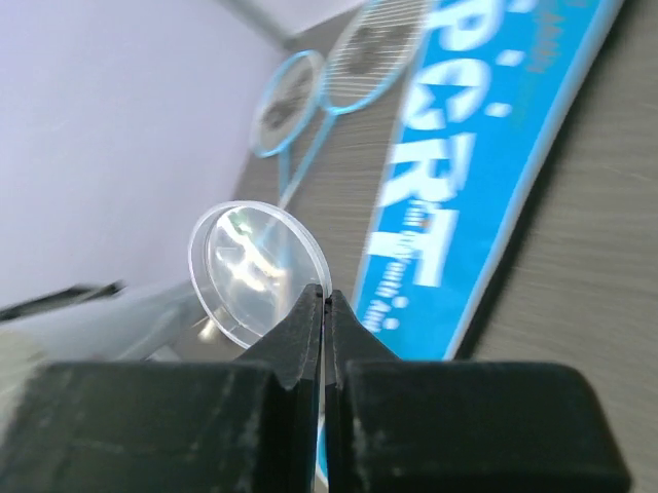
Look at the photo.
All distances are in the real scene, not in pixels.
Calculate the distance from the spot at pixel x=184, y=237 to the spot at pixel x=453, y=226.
Around 0.631 m.
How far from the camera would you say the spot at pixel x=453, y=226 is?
Around 0.398 m.
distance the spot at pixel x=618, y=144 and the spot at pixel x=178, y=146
Around 0.746 m.
